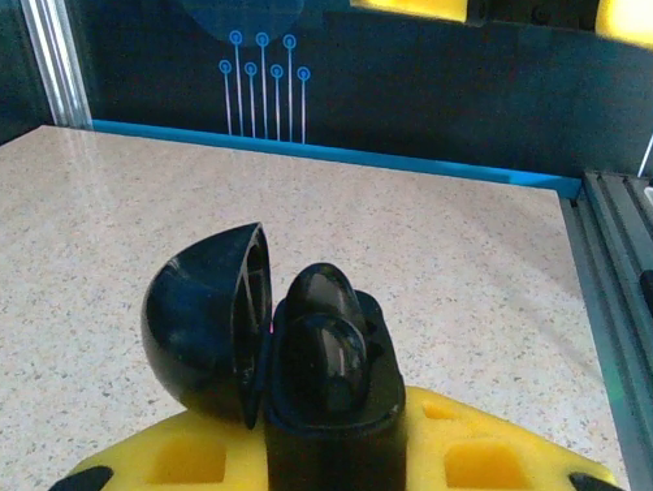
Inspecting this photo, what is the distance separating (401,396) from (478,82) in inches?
23.33

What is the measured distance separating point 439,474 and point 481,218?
48.7cm

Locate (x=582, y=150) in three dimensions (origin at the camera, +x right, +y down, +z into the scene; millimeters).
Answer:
(308, -114, 601)

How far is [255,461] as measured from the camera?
6.5 centimetres

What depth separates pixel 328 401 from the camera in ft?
0.213

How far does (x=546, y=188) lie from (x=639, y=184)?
101 millimetres

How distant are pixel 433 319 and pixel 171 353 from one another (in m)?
0.350

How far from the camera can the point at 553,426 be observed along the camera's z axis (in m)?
0.315

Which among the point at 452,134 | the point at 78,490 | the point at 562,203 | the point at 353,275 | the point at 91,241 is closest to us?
the point at 78,490

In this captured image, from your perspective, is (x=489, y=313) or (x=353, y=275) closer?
(x=489, y=313)

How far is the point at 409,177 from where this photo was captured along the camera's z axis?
23.60 inches

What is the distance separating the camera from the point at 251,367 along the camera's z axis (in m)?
0.072

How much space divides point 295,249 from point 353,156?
24.1 cm

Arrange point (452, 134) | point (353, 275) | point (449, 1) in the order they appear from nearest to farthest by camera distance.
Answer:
point (449, 1) < point (353, 275) < point (452, 134)

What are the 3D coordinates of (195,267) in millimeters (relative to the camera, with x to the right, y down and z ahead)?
(-19, 3, 73)

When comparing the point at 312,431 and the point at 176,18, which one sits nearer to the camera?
the point at 312,431

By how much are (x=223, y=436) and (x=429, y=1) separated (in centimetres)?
12.7

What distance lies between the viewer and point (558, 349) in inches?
14.51

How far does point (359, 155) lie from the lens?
2.213 ft

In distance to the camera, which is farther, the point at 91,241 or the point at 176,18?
the point at 176,18

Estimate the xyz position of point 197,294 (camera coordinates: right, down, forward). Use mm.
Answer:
(-17, 6, 67)

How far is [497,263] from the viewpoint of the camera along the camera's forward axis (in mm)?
457

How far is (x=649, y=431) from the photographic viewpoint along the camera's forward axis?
1.067ft
